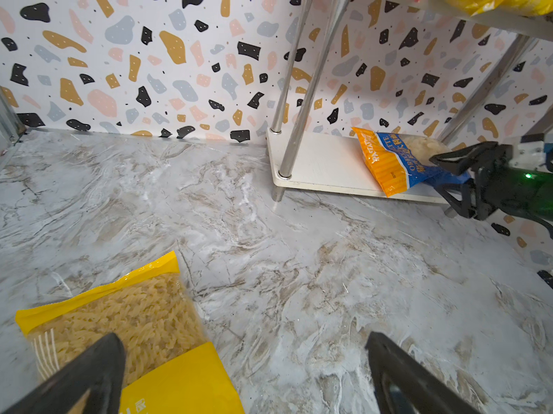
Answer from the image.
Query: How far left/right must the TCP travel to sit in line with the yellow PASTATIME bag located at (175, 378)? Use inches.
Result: left by 3
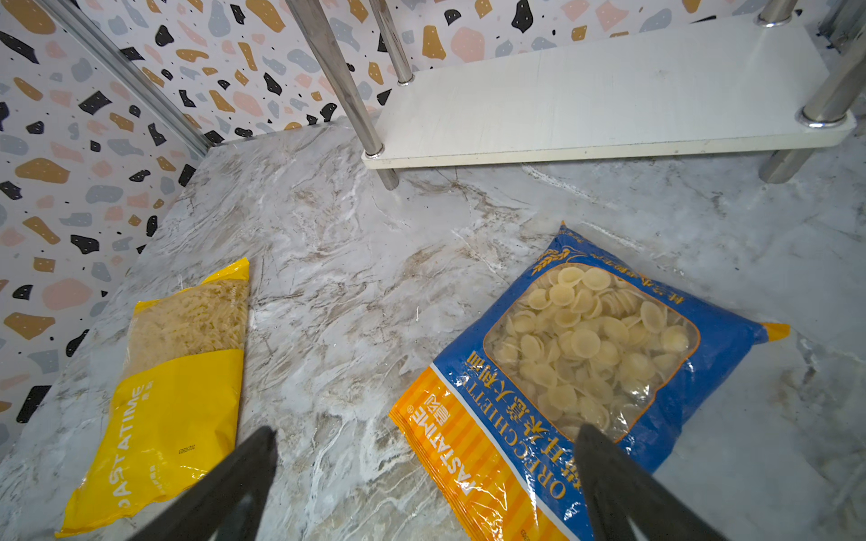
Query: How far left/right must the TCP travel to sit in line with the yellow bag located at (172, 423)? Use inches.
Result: left by 11
